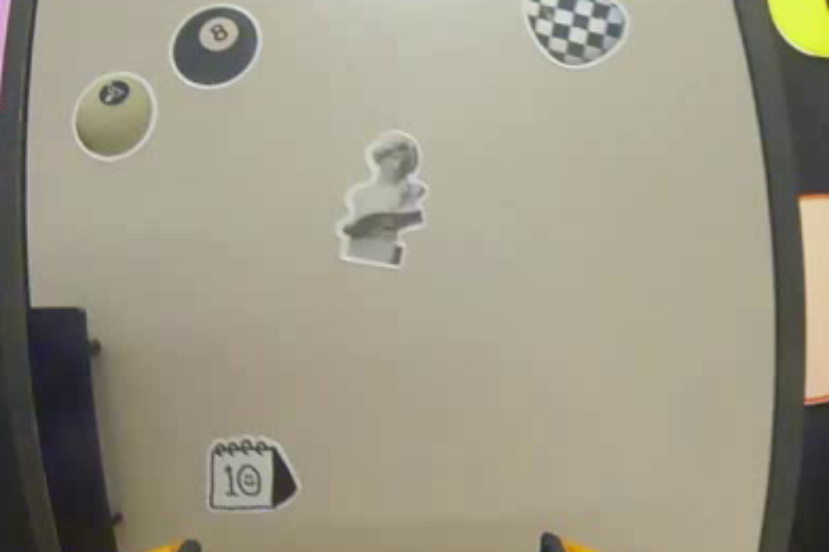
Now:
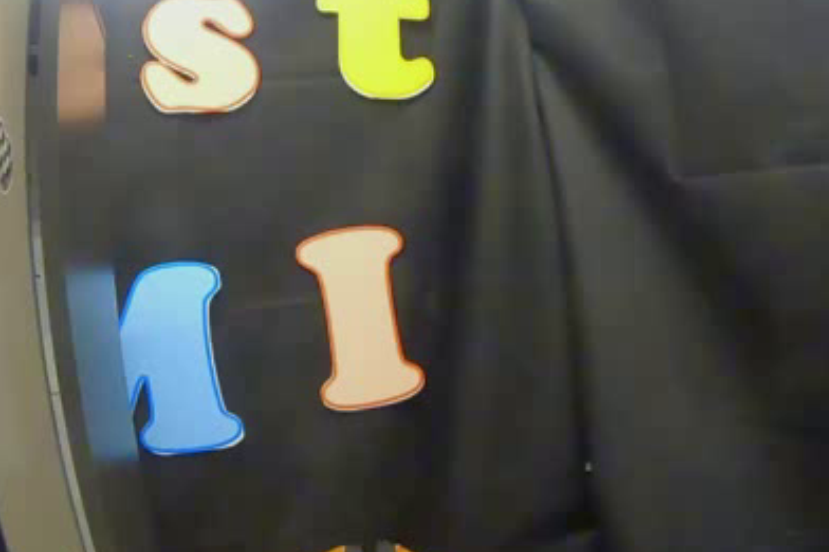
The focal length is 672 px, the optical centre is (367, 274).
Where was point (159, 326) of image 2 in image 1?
hidden
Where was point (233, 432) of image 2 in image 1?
hidden
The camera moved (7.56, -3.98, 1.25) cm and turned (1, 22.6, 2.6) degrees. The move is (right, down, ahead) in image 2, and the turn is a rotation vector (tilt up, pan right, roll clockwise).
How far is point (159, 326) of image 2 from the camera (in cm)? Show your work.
Match in image 1: hidden, so can't triangulate
Depth ≈ 91.4 cm
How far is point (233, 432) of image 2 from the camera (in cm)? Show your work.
Match in image 1: hidden, so can't triangulate
Depth ≈ 92.4 cm
